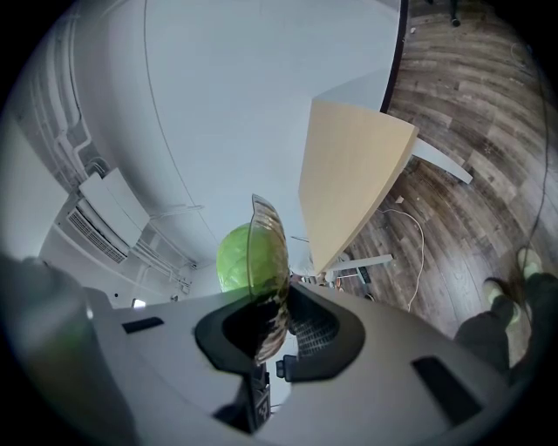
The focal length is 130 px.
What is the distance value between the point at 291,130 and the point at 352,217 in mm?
930

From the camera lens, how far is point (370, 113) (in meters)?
0.311

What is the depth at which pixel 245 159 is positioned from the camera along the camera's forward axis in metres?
1.171

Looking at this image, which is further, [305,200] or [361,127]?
[305,200]

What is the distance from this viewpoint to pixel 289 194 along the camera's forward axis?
1.569 m

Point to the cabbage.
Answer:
[234,257]

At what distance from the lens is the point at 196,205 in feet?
5.103

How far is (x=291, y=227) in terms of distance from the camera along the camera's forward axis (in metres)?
2.122

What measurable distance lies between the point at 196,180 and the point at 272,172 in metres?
0.847

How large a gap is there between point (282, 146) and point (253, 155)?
28.6 centimetres

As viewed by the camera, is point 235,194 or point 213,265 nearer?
point 235,194

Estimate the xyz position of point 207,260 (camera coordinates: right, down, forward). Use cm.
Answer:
(-173.3, 92.3, 285.3)

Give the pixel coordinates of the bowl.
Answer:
(266, 262)

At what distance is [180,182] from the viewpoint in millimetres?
1253

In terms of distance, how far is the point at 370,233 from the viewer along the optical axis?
4.221ft

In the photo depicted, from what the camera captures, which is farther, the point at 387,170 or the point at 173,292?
the point at 173,292

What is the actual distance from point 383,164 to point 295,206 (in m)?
1.440

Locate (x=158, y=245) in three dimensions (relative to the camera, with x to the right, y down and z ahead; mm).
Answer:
(-2094, 408, 1762)

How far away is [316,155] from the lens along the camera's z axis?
33.83 inches
